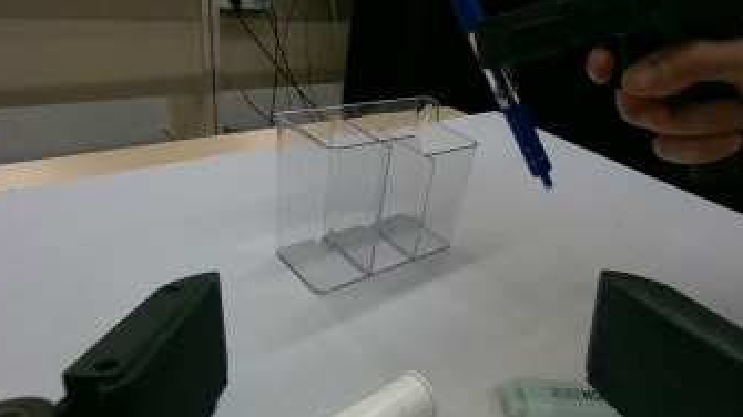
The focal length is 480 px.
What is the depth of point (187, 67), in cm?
156.4
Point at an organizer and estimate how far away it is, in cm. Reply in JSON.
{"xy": [375, 163], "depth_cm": 27.9}
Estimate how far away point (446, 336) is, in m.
0.30
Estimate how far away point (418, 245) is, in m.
0.35
